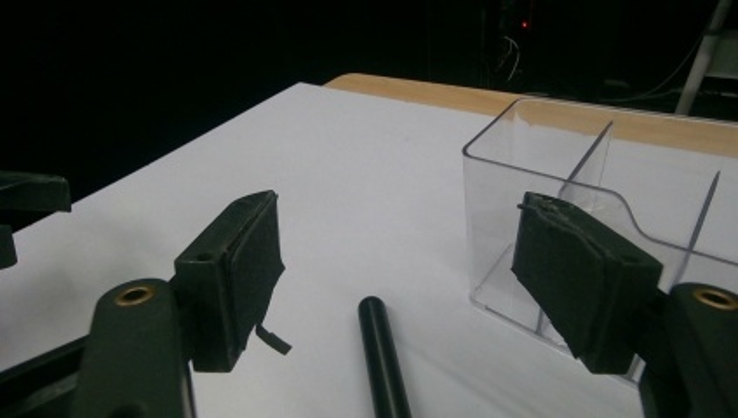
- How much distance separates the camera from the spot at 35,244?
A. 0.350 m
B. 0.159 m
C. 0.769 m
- A. 0.350 m
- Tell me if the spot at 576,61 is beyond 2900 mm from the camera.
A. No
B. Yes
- A. No
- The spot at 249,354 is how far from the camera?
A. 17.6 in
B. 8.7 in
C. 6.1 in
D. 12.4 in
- B. 8.7 in
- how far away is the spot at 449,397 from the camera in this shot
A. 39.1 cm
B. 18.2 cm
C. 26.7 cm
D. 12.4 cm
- B. 18.2 cm
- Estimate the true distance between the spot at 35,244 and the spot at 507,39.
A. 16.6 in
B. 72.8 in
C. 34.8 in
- B. 72.8 in
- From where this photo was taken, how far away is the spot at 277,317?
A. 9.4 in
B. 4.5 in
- A. 9.4 in
